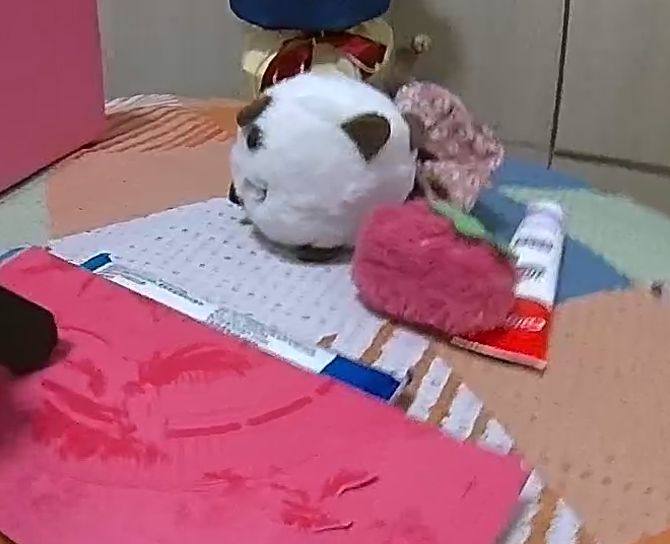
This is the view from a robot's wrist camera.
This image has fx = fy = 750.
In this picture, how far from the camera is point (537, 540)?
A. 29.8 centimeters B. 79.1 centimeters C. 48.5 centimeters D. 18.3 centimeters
D.
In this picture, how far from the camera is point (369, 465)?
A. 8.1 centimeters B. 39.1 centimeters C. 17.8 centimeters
C.
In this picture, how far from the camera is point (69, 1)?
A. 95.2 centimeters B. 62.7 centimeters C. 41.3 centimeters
C.
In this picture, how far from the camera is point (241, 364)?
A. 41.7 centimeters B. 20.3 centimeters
B.
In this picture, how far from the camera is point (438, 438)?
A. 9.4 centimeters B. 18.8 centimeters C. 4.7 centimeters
B.
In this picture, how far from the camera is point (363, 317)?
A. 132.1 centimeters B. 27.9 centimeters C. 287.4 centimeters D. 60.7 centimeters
B.
